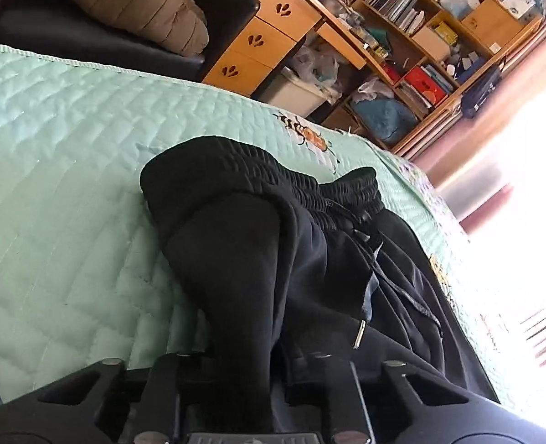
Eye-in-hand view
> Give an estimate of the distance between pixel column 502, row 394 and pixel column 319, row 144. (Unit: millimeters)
Approx. 578 millimeters.
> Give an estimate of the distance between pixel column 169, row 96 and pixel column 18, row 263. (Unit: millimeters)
Approx. 205 millimeters.
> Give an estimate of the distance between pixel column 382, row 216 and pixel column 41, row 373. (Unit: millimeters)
Approx. 351 millimeters.
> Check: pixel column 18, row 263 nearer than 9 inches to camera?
Yes.
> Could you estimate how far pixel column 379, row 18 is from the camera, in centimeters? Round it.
Approx. 197 centimeters.
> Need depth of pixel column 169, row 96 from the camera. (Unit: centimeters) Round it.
Approx. 26 centimeters.
